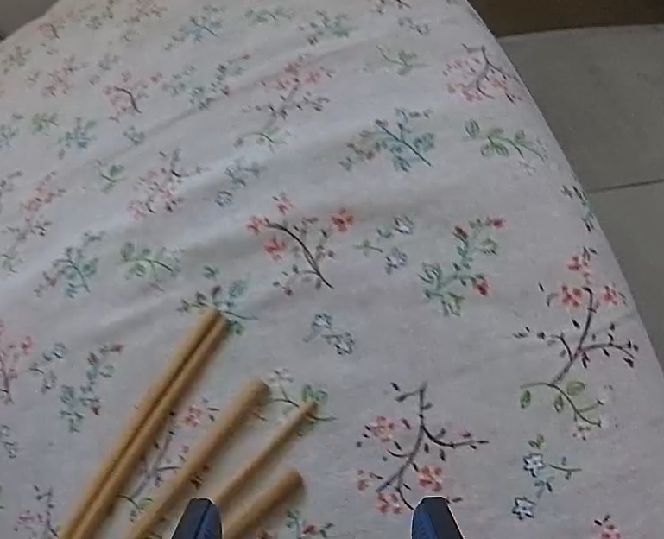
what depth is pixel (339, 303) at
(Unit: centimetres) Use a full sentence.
The scene depth at pixel (339, 303) is 24.7 cm.
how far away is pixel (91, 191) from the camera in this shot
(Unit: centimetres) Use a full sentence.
The z-distance from the camera to pixel (91, 191) is 33.6 cm.
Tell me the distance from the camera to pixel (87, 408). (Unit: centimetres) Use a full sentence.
Pixel (87, 408) lies at roughly 25.6 cm from the camera.
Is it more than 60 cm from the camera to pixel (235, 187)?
no
